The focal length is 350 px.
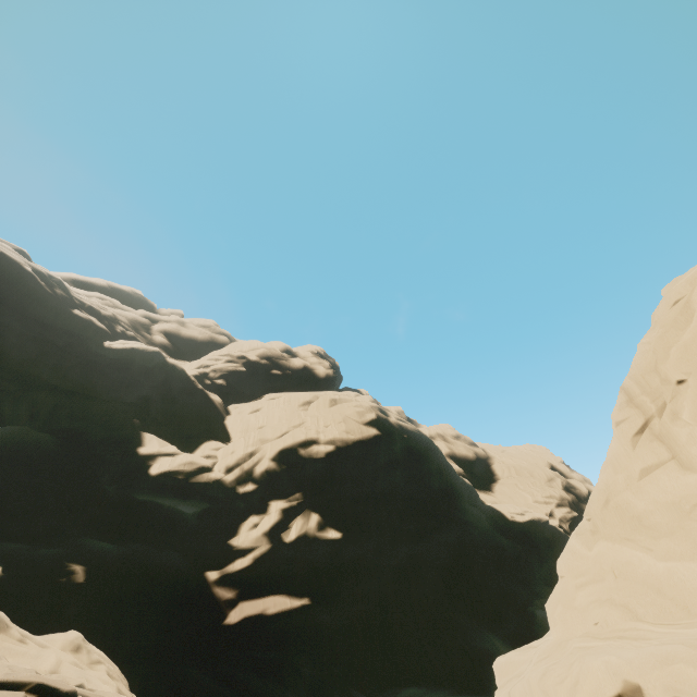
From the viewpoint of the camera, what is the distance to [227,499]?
37.9 meters

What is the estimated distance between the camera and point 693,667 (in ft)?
30.7

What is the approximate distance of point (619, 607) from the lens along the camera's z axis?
13.1 meters

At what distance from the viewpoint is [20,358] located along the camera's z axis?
44219mm

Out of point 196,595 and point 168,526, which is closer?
point 196,595

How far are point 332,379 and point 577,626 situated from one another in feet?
206

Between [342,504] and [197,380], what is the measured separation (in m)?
32.0

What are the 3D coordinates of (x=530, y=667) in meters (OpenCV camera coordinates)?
(8.12, 14.18, 15.51)

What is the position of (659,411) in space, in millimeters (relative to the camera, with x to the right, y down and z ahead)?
(14596, 2940, 16359)

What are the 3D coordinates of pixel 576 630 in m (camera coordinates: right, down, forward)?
(9.41, 11.61, 14.37)

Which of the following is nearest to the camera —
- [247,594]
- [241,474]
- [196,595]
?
[196,595]

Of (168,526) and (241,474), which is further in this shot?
(241,474)

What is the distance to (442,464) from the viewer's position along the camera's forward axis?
51.7m

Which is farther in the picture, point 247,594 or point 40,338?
point 40,338

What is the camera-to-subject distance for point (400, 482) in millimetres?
46688

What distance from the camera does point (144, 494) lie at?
36.0m

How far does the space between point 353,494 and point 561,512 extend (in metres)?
47.2

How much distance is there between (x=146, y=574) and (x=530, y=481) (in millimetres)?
70430

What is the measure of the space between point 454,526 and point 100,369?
172 feet

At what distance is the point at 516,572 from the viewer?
160 ft

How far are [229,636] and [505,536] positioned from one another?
4161cm

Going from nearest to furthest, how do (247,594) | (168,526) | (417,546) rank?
(247,594), (168,526), (417,546)

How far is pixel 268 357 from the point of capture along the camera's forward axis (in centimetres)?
6906
